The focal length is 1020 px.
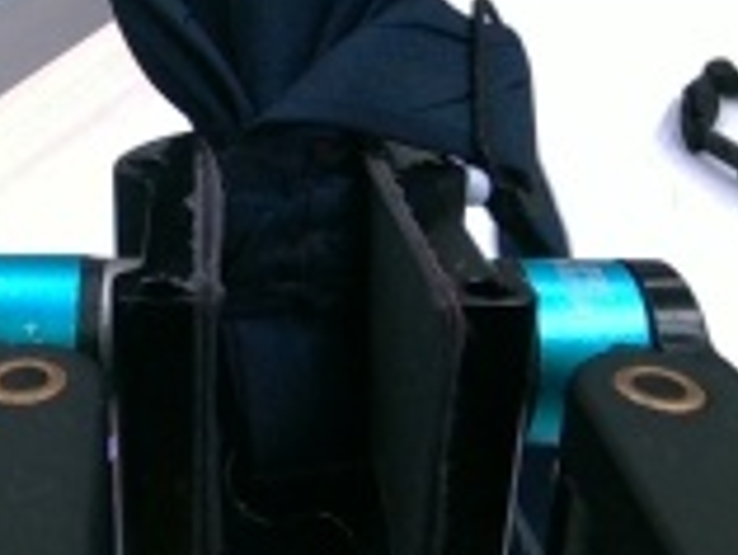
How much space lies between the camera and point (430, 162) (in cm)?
9.8

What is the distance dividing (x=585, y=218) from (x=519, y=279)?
1.099 feet

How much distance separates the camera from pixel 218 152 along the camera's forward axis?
9.4 cm

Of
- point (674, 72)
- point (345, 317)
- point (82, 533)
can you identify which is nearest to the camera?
point (82, 533)

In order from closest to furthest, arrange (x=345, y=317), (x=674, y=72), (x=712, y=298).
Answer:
(x=345, y=317) → (x=712, y=298) → (x=674, y=72)

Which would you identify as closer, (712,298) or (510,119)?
(510,119)

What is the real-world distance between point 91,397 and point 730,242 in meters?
0.38

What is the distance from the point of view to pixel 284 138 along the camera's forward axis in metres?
0.10

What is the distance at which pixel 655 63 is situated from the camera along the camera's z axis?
48.7 centimetres

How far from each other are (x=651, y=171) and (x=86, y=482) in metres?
0.40

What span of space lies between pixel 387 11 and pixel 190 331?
0.126 feet

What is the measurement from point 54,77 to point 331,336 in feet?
1.34

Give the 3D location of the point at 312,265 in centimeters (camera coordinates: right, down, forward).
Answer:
(-0.6, -0.1, 9.7)

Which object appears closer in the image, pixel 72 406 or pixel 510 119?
pixel 72 406

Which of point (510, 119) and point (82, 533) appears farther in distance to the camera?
point (510, 119)

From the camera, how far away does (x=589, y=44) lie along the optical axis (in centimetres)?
49.2

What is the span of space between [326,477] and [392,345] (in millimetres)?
15

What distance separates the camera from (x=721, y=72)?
0.46 metres

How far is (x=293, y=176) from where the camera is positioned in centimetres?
9.6

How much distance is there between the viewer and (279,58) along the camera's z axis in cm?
9.3

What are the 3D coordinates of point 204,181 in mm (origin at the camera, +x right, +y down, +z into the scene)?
(-15, -9, 91)

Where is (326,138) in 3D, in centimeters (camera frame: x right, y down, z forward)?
(-0.4, -1.3, 9.6)

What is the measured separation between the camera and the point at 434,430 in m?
0.09
